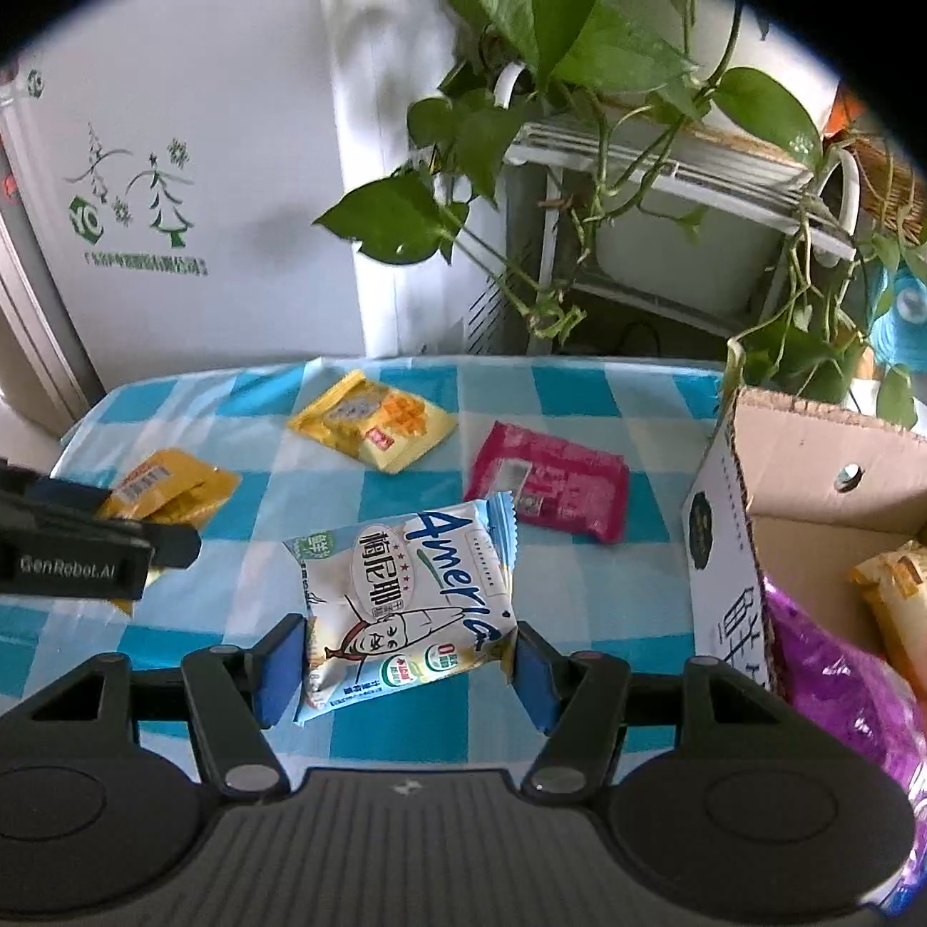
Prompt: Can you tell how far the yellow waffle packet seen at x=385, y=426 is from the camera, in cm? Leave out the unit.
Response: 31.0

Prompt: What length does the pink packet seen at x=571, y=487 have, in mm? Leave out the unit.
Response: 89

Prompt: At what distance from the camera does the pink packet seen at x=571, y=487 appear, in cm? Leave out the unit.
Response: 27.2

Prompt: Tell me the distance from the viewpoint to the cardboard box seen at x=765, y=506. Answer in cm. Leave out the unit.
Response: 24.0

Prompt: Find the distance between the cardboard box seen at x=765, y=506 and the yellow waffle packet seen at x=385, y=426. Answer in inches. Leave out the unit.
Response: 8.8

